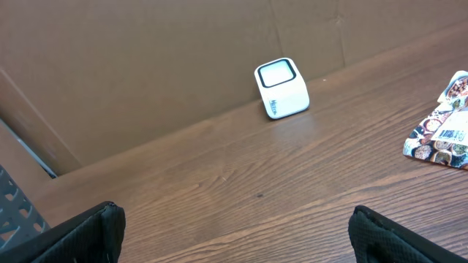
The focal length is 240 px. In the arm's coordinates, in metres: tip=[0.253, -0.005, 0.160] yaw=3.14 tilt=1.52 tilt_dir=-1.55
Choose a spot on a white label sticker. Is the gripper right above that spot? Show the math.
White label sticker: pixel (452, 131)
Spot straight below the gripper: below the picture
Error right in the picture ≈ 0.221 m
Error up in the picture ≈ 0.174 m
Picture right, in the arm's axes = (cos(yaw), sin(yaw)) = (cos(3.14), sin(3.14)) = (-1.000, 0.002)
Picture up, in the arm's axes = (-sin(yaw), cos(yaw)) = (-0.002, -1.000)
Move = error right · picture right + error up · picture up = 0.221 · (-1.000, 0.002) + 0.174 · (-0.002, -1.000) = (-0.221, -0.174) m
Goal = tip + move = (0.253, -0.005) + (-0.221, -0.174) = (0.032, -0.179) m
Length of the move = √((-0.221)² + (-0.174)²) = 0.281 m
Lined up (within 0.02 m)? 0.281 ≥ 0.02, so no
